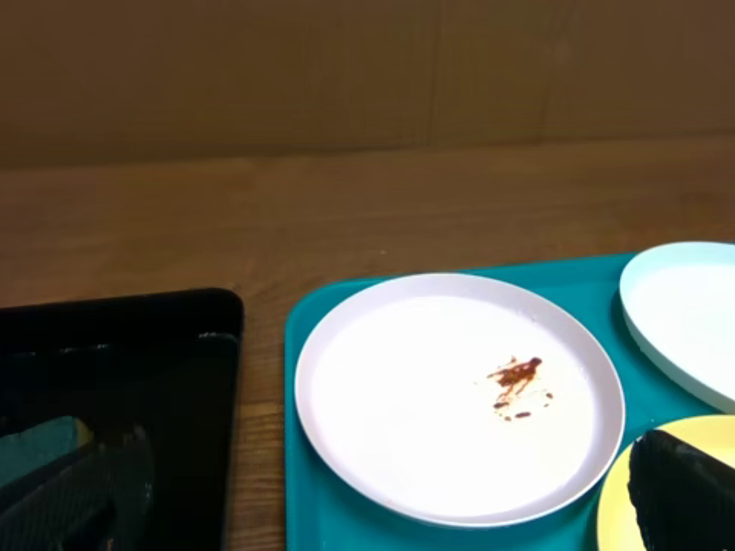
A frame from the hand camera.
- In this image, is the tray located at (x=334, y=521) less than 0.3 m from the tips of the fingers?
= yep
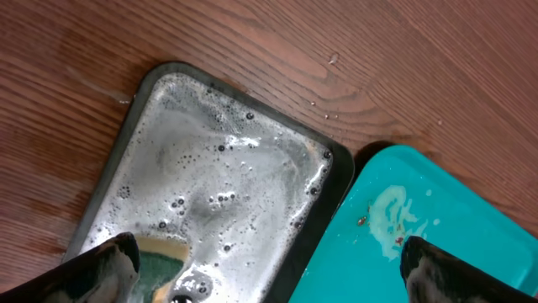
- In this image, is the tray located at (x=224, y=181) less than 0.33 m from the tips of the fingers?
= yep
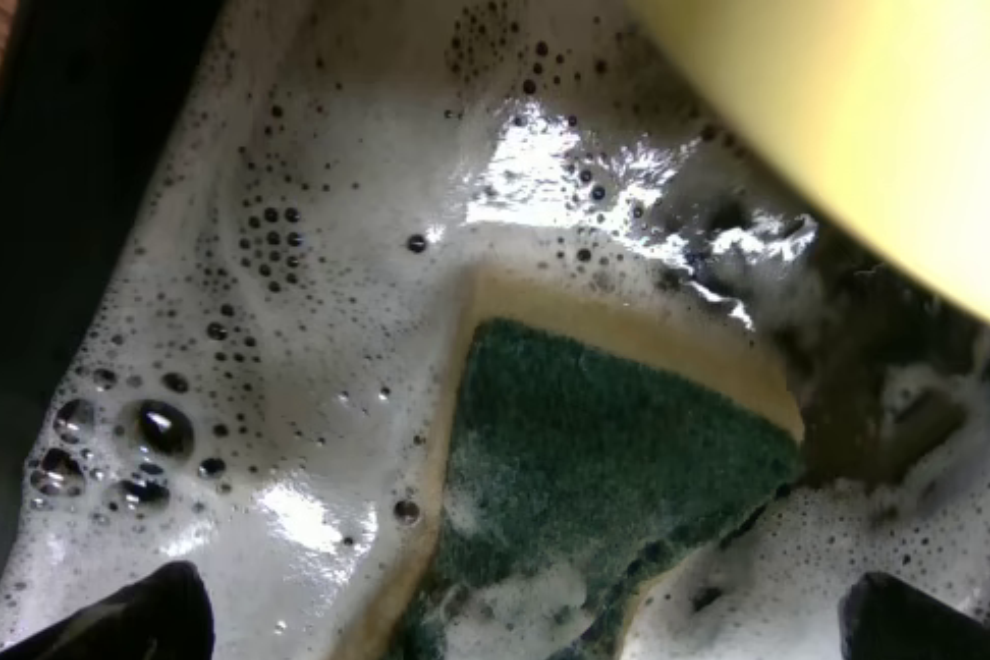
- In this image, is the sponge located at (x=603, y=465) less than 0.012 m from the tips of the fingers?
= nope
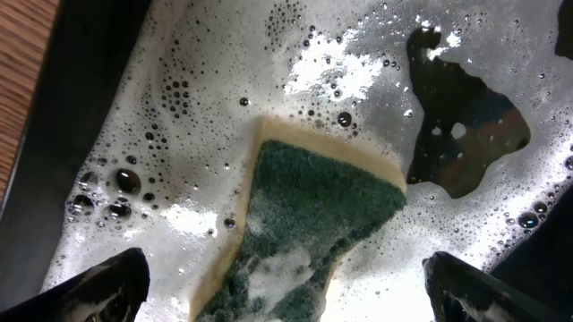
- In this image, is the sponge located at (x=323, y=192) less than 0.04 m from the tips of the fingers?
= yep
